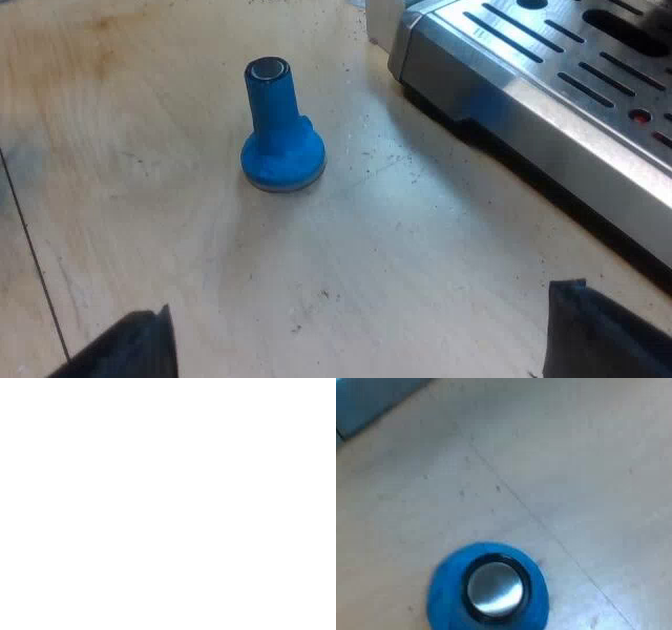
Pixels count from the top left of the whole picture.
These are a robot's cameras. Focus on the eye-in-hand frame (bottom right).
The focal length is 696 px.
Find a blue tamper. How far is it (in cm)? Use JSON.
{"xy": [487, 601], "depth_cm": 22.8}
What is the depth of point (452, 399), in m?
0.32
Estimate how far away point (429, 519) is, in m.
0.30
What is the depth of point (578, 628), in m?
0.29
